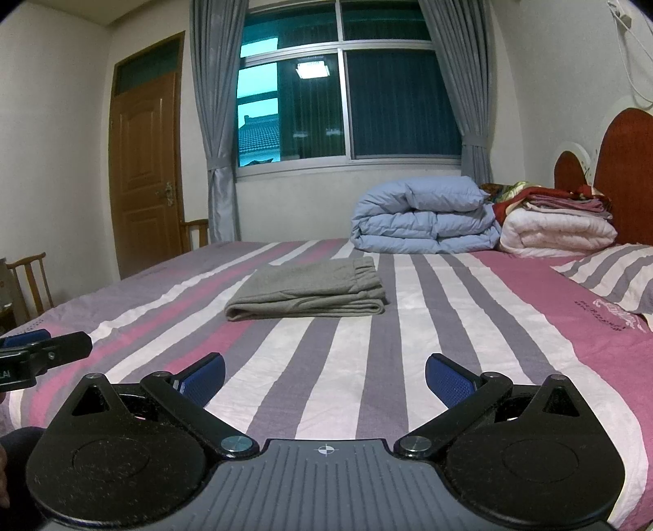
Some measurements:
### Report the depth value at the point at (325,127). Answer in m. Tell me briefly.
1.88m, roughly.

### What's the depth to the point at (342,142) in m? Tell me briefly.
About 1.89m from the camera.

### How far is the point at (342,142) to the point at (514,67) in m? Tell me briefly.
Just about 1.40m.

